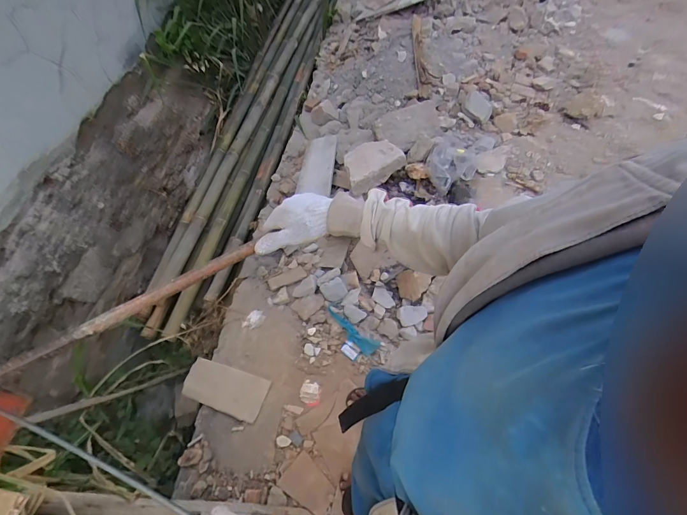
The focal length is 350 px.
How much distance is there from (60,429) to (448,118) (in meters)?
2.345

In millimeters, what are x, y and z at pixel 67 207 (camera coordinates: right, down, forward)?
(-1136, -206, 1458)

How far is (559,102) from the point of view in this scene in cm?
214.0

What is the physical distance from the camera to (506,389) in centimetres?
22.6

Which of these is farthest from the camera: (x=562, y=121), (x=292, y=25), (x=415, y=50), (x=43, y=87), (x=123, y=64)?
(x=292, y=25)

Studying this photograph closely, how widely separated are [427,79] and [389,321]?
132.2 cm

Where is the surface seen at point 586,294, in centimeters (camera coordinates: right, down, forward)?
(14.9, 2.3, 21.8)

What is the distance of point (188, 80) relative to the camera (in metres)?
1.913

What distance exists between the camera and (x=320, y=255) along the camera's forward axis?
1.614 meters

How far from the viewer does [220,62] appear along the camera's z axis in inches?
76.98

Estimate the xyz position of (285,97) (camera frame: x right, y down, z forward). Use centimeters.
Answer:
(-39.1, -108.6, 240.3)

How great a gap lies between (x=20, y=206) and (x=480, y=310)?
1675 mm

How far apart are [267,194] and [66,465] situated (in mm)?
1388

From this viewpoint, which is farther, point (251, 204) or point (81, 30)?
point (251, 204)

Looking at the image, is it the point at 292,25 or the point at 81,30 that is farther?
the point at 292,25

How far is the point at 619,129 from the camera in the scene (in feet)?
6.721

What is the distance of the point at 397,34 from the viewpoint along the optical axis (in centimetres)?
195.5

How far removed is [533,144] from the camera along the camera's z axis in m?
1.944

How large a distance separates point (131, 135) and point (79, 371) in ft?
3.635

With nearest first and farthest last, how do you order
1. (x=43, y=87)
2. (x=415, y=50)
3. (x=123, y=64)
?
1. (x=43, y=87)
2. (x=123, y=64)
3. (x=415, y=50)

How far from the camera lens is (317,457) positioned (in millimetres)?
1289

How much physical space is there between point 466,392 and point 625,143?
2415mm

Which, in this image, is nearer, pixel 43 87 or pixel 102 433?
pixel 43 87
